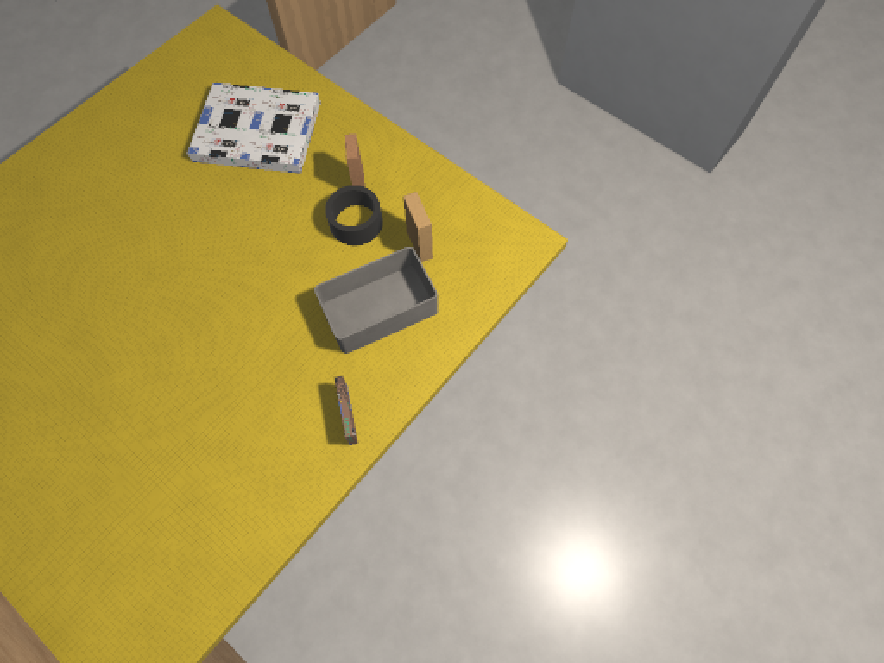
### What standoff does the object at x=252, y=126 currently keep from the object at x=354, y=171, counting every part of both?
100 millimeters

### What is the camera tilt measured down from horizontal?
67 deg

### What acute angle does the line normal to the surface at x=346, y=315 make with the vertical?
0 deg

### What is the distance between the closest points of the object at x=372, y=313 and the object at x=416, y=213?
12 millimeters

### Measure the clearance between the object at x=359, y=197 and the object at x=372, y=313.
76 millimeters

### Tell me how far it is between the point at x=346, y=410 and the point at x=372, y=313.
195 millimeters

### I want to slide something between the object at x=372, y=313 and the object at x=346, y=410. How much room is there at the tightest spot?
57 millimeters

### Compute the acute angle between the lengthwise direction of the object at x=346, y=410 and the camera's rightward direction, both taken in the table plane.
76 deg

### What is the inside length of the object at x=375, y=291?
173 millimeters

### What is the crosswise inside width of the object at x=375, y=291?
101 millimeters

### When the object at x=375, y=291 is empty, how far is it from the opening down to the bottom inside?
61 millimeters

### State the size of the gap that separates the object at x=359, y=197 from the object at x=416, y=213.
48 millimeters

